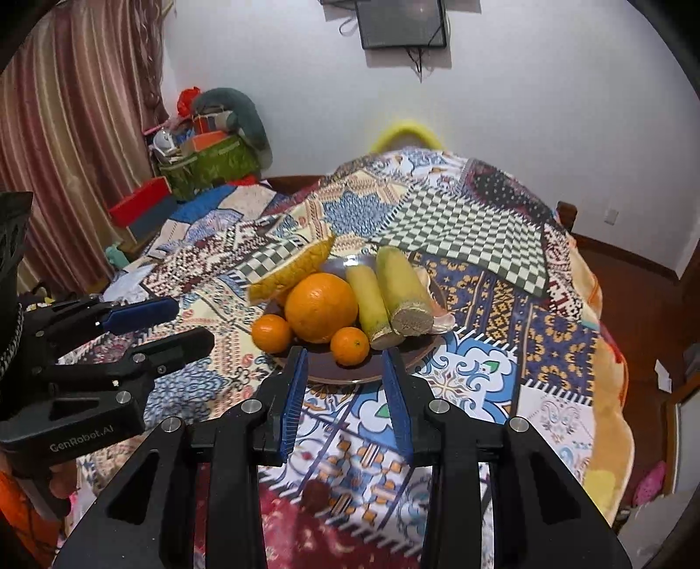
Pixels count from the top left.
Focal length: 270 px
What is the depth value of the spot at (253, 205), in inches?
36.7 in.
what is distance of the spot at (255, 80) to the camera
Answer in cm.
120.5 cm.
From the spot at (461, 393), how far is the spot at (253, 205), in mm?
939 mm.
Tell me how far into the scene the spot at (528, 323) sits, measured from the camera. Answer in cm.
24.4 cm.
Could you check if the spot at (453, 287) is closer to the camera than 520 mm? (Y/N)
Y.
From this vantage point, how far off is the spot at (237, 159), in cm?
144.5 cm.
